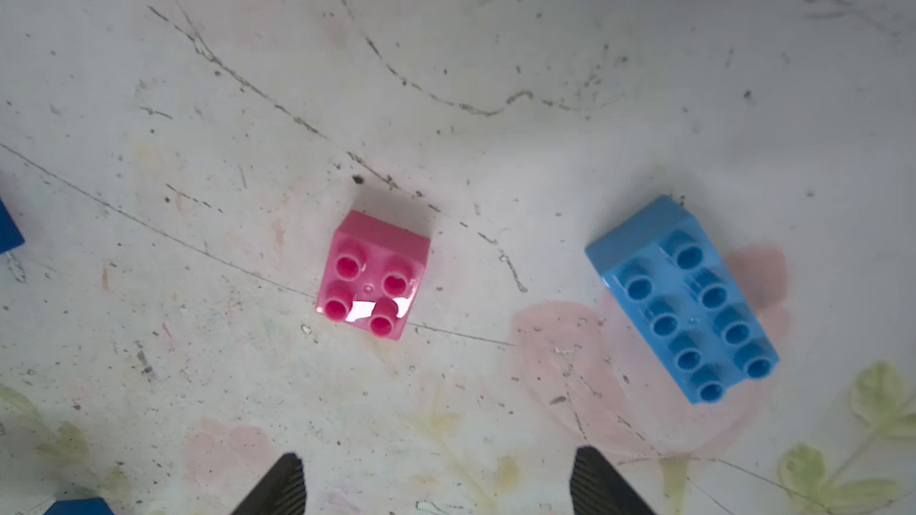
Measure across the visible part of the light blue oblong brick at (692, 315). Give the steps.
Actual span ≈ 6.7 cm
Endpoints: (629, 219), (738, 383)
Span in pixels = √((738 − 629)² + (383 − 219)²) = 197 px
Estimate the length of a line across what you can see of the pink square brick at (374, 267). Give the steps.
Actual span ≈ 3.6 cm
Endpoints: (353, 325), (390, 224)
Span in pixels = √((390 − 353)² + (325 − 224)²) = 108 px
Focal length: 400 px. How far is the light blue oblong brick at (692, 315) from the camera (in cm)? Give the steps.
Distance from the camera = focal length × actual span / span in pixels = 400 × 6.7 / 197 = 13.6 cm
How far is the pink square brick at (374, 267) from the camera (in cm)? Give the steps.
Distance from the camera = focal length × actual span / span in pixels = 400 × 3.6 / 108 = 13.3 cm
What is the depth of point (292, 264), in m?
0.157
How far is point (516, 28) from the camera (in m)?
0.119
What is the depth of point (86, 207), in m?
0.153
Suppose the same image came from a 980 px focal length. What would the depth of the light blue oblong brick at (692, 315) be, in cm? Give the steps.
Distance from the camera = focal length × actual span / span in pixels = 980 × 6.7 / 197 = 33.3 cm
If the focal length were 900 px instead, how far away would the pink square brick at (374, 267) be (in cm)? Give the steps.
Distance from the camera = focal length × actual span / span in pixels = 900 × 3.6 / 108 = 30.0 cm
